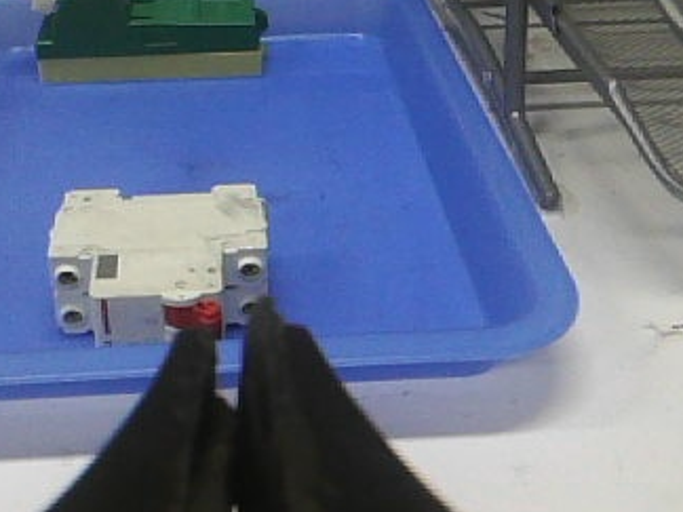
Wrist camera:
From the camera's point of view, is point (x=152, y=477) or point (x=91, y=100) farther away?
=> point (x=91, y=100)
Which is the more distant of point (x=367, y=470) and point (x=216, y=308)?
=> point (x=216, y=308)
Need depth of point (x=646, y=104) from the camera. Use cm. Just the number.
=> 49.8
